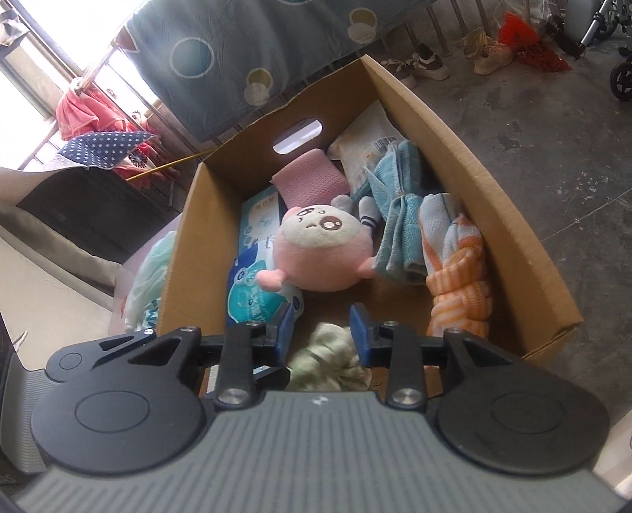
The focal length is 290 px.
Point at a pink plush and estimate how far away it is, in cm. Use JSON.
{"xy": [323, 250], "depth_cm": 24.3}
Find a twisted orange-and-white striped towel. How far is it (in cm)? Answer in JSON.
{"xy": [450, 241], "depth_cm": 16.9}
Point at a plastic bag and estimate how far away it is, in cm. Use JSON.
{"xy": [143, 298], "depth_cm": 31.8}
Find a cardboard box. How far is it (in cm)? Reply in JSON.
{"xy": [196, 298], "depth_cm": 28.7}
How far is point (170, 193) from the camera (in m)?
1.566
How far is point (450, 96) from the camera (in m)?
0.995
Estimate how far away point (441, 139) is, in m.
0.162
